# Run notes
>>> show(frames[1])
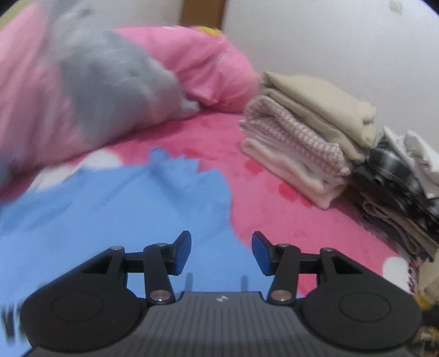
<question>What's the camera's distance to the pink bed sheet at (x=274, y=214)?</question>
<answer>29.7 cm</answer>
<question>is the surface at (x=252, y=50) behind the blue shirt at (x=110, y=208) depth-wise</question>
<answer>Yes</answer>
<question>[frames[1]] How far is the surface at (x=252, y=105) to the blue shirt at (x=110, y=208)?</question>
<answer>31.4 cm</answer>
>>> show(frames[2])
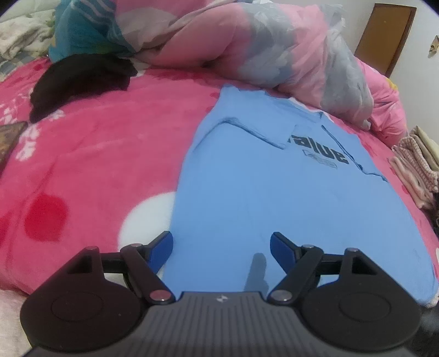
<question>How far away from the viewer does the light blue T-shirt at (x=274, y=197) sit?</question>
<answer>22.6 cm</answer>
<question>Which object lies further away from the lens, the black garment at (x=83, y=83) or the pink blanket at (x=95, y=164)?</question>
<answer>The black garment</answer>
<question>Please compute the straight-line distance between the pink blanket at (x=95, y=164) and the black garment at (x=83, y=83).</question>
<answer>19.4 cm</answer>
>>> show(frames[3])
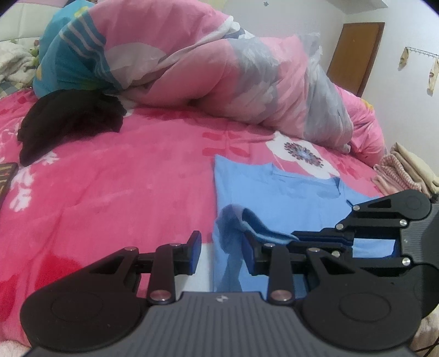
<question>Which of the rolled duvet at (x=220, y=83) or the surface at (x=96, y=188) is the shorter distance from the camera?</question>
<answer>The surface at (x=96, y=188)</answer>
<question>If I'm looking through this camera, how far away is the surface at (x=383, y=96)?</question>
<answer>140.3 cm</answer>
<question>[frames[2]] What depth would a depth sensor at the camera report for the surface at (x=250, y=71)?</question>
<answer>46.0 cm</answer>
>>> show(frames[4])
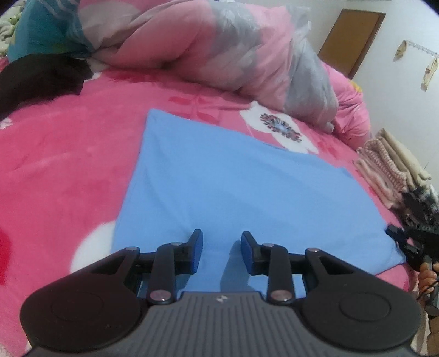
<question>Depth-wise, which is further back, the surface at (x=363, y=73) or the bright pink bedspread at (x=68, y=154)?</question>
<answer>The surface at (x=363, y=73)</answer>
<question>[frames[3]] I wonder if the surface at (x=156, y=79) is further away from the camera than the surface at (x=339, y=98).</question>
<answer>No</answer>
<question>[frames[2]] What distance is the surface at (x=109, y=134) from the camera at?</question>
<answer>21.7 cm</answer>
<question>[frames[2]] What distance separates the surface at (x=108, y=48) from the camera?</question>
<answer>39.3 cm</answer>
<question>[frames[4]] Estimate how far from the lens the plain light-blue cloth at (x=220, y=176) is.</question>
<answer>23.1 cm</answer>
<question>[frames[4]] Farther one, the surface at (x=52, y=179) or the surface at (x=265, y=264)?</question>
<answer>The surface at (x=52, y=179)</answer>
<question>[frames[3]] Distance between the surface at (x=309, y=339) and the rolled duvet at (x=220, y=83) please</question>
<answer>48.7 cm</answer>
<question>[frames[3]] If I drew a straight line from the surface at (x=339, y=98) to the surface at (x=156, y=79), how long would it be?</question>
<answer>62.7 cm</answer>
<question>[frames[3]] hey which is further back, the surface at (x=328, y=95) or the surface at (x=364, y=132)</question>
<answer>The surface at (x=364, y=132)</answer>
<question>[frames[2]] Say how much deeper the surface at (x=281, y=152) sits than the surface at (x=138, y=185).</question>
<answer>12.3 cm</answer>
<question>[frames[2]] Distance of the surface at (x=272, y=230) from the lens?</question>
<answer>19.2 cm</answer>
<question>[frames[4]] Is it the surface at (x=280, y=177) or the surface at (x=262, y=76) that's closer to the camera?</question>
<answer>The surface at (x=280, y=177)</answer>
